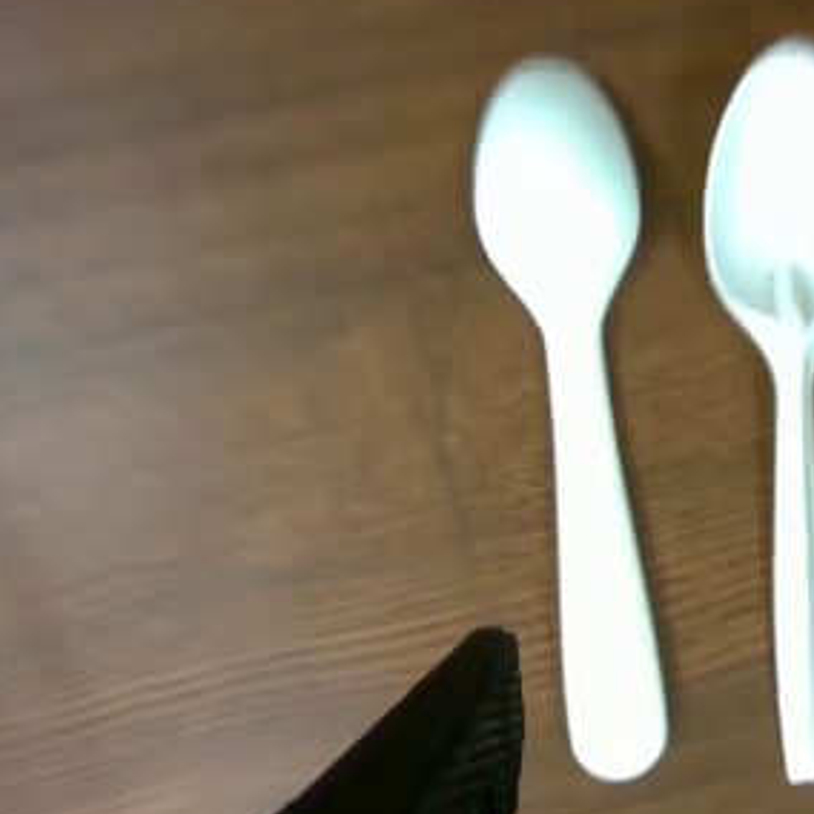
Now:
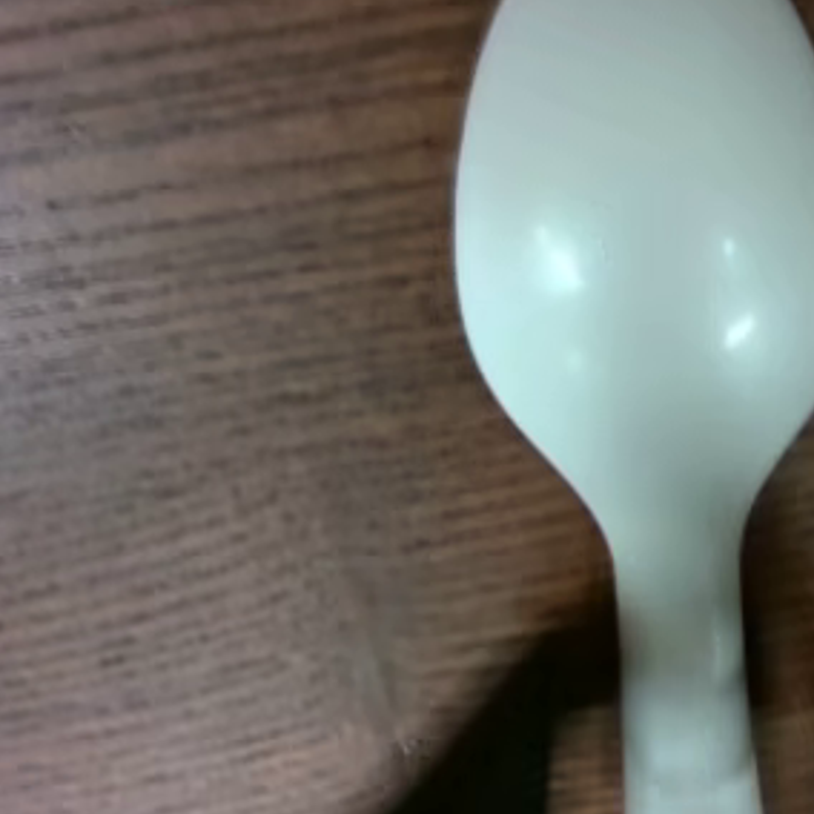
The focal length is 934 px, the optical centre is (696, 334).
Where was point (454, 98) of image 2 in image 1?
[473, 143]
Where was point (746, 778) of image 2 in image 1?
[611, 455]
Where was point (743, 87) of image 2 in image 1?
[586, 130]
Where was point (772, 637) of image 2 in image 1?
[621, 390]
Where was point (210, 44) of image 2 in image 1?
[375, 124]
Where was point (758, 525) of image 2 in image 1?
[610, 332]
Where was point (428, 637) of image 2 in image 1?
[459, 391]
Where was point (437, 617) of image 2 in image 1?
[463, 381]
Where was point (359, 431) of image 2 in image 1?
[430, 289]
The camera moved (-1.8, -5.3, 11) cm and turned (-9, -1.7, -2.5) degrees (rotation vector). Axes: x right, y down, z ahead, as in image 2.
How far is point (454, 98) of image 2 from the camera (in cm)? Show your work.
Same point in image 1: (473, 143)
Lens distortion: small
With the camera's turn undone = (473, 143) rotated by (9, 1.7, 2.5) degrees = (505, -24)
Parallax in y = -24 - 98 = -122 px
Pixels from centre = -24 - 334 = -358 px
Depth = (focal length × move down - pixels from centre × move ahead) / parallax = (934 × (-5.3) - (-358) × 11) / (-122) = (-4950.2 - (-3938)) / (-122) = -1012.2 / (-122) = 8.3 cm
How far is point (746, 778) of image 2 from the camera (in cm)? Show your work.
Same point in image 1: (611, 455)
Lens distortion: small
With the camera's turn undone = (611, 455) rotated by (9, 1.7, 2.5) degrees = (638, 304)
Parallax in y = 304 - 778 = -474 px
Pixels from centre = 304 - 334 = -30 px
Depth = (focal length × move down - pixels from centre × move ahead) / parallax = (934 × (-5.3) - (-30) × 11) / (-474) = (-4950.2 - (-330)) / (-474) = -4620.2 / (-474) = 9.7 cm
